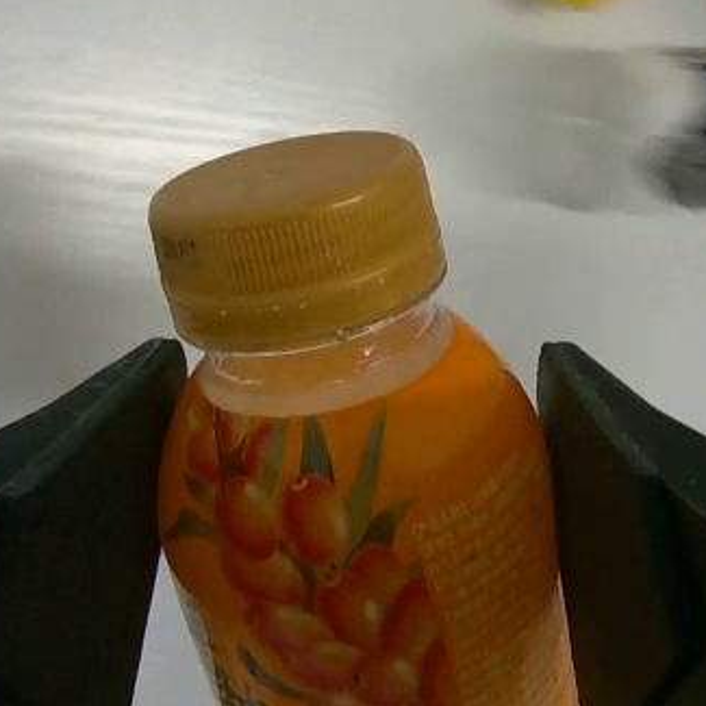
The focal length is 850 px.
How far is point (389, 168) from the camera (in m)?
0.118
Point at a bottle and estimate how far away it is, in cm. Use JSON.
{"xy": [359, 526], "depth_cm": 10.9}
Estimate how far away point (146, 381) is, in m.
0.127
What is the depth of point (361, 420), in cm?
11.2
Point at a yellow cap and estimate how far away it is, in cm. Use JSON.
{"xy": [296, 240], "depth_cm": 11.2}
